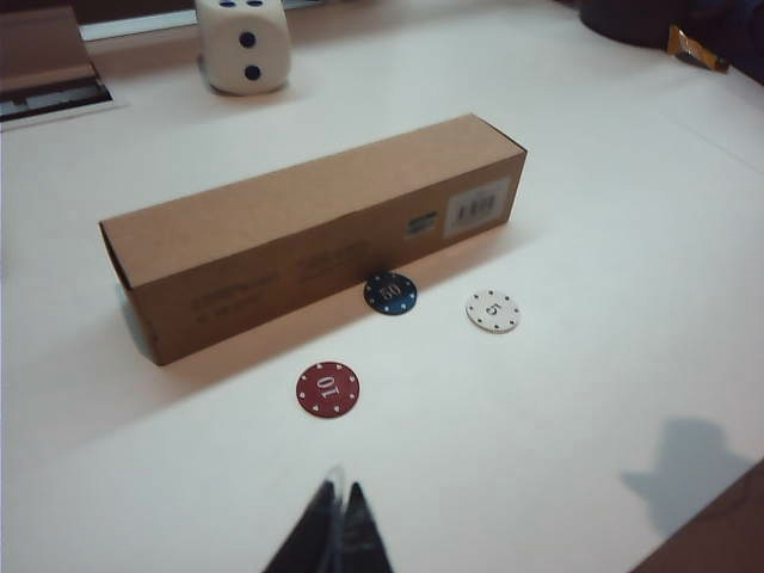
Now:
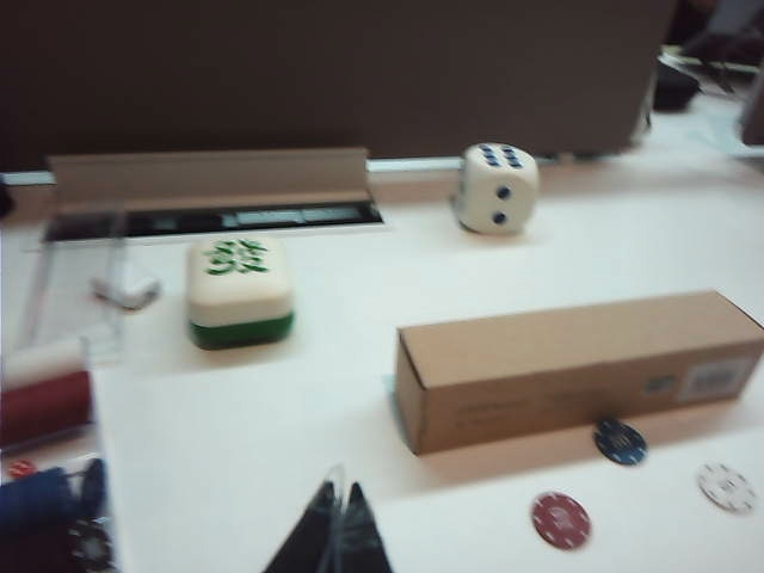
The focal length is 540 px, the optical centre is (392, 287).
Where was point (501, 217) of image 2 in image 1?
[256, 71]
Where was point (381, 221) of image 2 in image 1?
[110, 98]
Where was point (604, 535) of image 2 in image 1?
[373, 389]
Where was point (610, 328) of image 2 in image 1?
[359, 174]
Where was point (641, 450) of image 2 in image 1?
[412, 296]
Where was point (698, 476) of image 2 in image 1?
[467, 307]
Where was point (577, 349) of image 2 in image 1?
[321, 204]
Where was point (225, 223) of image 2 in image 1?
out of view
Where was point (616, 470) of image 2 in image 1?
[387, 322]
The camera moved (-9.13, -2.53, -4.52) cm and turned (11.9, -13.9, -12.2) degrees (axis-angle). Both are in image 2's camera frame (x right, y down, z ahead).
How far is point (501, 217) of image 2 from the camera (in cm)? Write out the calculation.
In image 1: (256, 71)
Lens distortion: small
Corrected for the turn = (256, 71) rotated by (-11.9, 13.9, 12.2) degrees = (426, 187)
Disparity in x = 426 - 501 = -75 px
Pixels from centre = 426 - 392 = 34 px
Depth = (focal length × move right - pixels from centre × move ahead) / disparity = (540 × (-9.13) - 34 × (-4.52)) / (-75) = (-4930.2 - (-153.68)) / (-75) = -4776.52 / (-75) = 63.7 cm
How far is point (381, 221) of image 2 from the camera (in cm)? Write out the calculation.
In image 1: (110, 98)
Lens distortion: small
Corrected for the turn = (110, 98) rotated by (-11.9, 13.9, 12.2) degrees = (298, 192)
Disparity in x = 298 - 381 = -83 px
Pixels from centre = 298 - 392 = -94 px
Depth = (focal length × move right - pixels from centre × move ahead) / disparity = (540 × (-9.13) - (-94) × (-4.52)) / (-83) = (-4930.2 - 424.88) / (-83) = -5355.08 / (-83) = 64.5 cm
